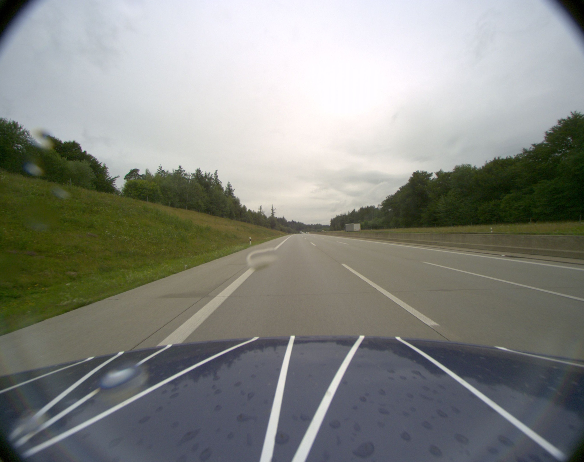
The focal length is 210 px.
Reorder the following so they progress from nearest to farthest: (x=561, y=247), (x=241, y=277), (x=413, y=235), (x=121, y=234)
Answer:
1. (x=241, y=277)
2. (x=561, y=247)
3. (x=121, y=234)
4. (x=413, y=235)

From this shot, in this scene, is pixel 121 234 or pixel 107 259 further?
pixel 121 234

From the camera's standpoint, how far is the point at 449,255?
11.6m

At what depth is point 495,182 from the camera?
5009 cm

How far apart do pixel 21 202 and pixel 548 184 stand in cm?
6515

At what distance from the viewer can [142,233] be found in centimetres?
1707

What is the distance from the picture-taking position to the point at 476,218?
175ft

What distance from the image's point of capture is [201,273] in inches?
345

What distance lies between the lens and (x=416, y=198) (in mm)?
78857

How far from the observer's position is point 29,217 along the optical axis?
37.4 ft

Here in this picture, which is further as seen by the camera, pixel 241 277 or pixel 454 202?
pixel 454 202

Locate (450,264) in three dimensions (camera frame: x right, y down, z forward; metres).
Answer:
(6.92, 1.35, 9.05)

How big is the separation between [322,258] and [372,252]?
422cm

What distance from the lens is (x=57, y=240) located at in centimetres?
1024

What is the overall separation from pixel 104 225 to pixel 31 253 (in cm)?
768

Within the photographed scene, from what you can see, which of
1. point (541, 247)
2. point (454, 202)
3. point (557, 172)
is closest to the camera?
point (541, 247)

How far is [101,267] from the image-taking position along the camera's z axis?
9.56m

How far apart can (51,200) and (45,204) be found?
14.4ft

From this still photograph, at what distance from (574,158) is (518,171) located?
629 inches

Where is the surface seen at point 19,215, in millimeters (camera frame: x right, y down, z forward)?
(-14833, -976, 11110)

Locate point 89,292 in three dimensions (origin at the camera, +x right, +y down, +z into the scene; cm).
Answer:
(-610, 176, 616)

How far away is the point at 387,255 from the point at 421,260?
2223 millimetres

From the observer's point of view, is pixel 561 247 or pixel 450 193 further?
pixel 450 193
